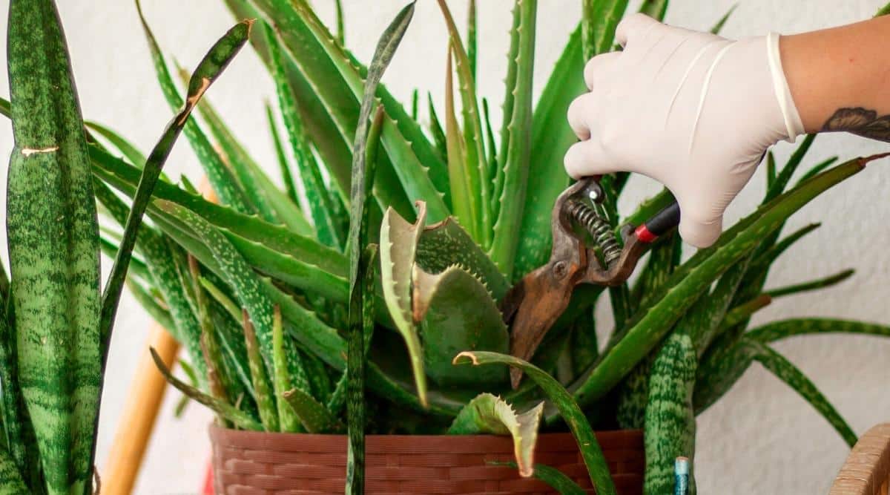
Q: The pruning shears less wide than 4 cm?
A: Yes
B: No
A: B
Q: What's the overall length of the shear spring?
A: 17.9 cm
B: 8.6 cm
C: 4.2 cm
D: 2.0 cm
A: C
Q: What's the actual width across the shear spring? I need it in cm.
A: 1.2 cm
Q: 3 cm wide hole, the aloe leaf at pixel (547, 156) pass or not
A: Yes
B: No
A: B
Q: Is the aloe leaf at pixel (547, 156) farther from the camera than the glove cuff, or is it the other way around?
A: the aloe leaf
B: the glove cuff
A: A
Q: how long is the glove cuff actually, not in the image
A: 6.2 cm
B: 9.0 cm
C: 4.2 cm
A: A
Q: how far apart the shear spring at pixel (596, 230) and the aloe leaf at pixel (547, 156)
A: 11.2 cm
B: 4.9 cm
C: 7.4 cm
D: 17.1 cm
A: A
